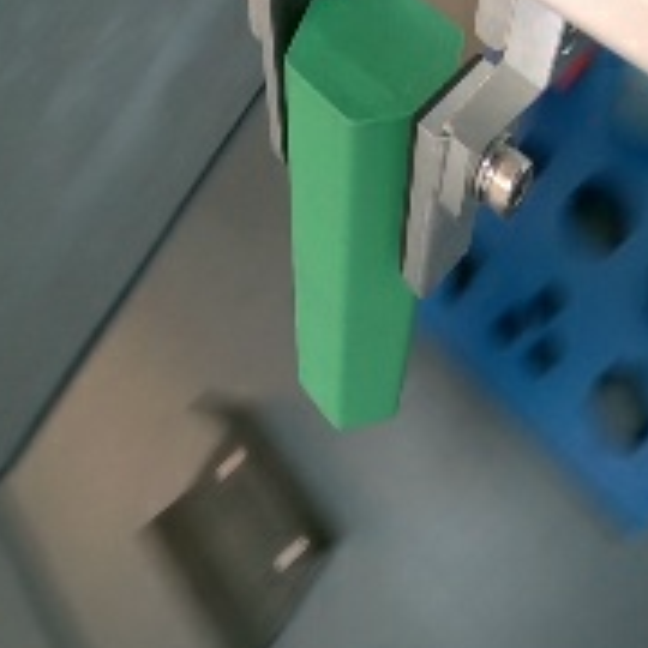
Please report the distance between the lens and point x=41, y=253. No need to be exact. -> 51 cm
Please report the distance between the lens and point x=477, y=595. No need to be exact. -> 41 cm
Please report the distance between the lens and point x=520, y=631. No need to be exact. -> 40 cm
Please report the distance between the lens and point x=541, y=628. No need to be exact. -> 39 cm
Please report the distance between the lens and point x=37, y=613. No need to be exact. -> 51 cm
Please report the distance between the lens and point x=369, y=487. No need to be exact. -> 45 cm
